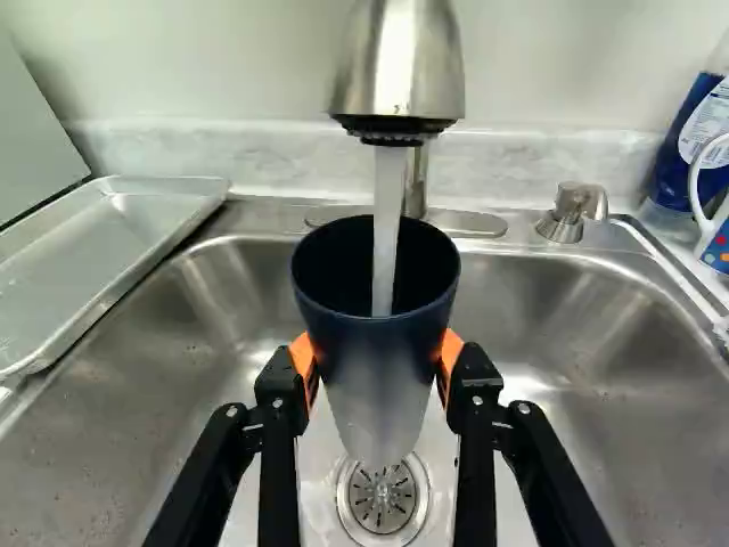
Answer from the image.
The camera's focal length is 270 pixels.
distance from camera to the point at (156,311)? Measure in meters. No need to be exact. Approximately 0.29 m
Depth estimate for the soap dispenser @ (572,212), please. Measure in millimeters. Approximately 316 mm
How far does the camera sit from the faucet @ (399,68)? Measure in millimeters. Approximately 81 mm
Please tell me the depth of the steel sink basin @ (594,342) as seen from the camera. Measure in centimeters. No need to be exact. Approximately 33 cm
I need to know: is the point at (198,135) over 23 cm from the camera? Yes
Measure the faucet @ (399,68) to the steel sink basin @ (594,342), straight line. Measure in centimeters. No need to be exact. Approximately 38 cm
